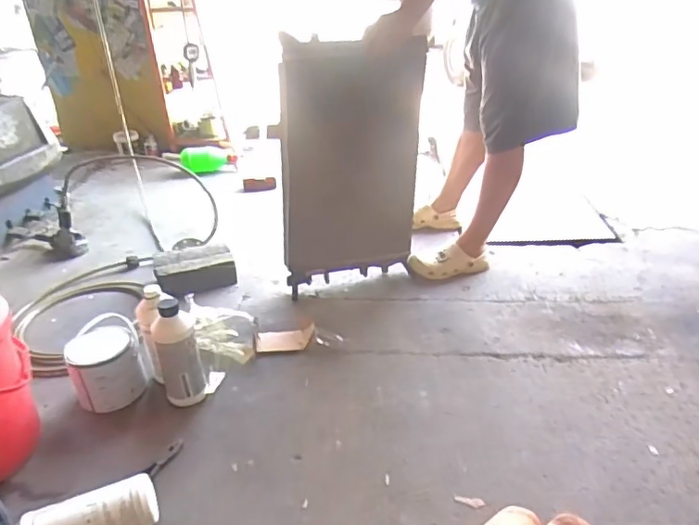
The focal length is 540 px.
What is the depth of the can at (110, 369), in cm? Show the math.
Opposite edges: (93, 318), (123, 408)
Actual size ≈ 21.2 cm
Size in the image = sqrt((123 - 93)^2 + (408 - 318)^2) = 95 px
Distance = focal length * actual size / size in the image = 540 * 21.2 / 95 = 120.5 cm
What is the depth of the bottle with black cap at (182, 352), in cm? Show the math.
Opposite edges: (165, 298), (188, 407)
Actual size ≈ 23.8 cm
Size in the image = sqrt((188 - 165)^2 + (407 - 298)^2) = 111 px
Distance = focal length * actual size / size in the image = 540 * 23.8 / 111 = 115.8 cm
